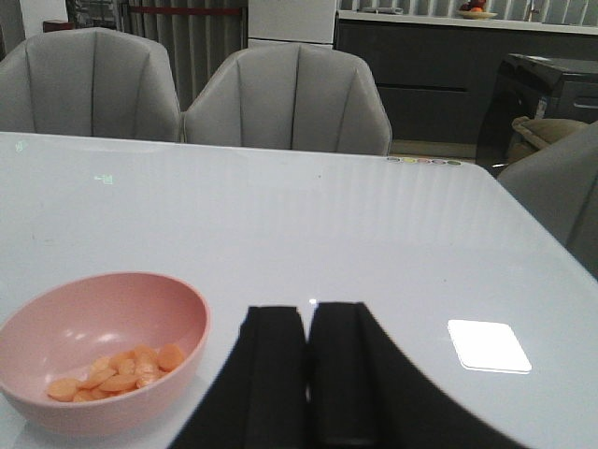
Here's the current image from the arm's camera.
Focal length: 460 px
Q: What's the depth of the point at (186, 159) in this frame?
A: Maybe 81.1 centimeters.
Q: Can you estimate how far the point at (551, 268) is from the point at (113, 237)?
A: That's roughly 51.3 centimeters.
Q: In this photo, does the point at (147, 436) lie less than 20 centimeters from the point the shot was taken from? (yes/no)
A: no
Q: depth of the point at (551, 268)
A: 53.9 centimeters from the camera.
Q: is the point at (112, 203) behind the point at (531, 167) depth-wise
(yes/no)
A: no
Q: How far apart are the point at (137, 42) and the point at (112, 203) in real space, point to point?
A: Roughly 68.1 centimeters in a straight line.
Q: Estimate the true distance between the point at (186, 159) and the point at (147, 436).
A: Straight line: 57.0 centimeters.
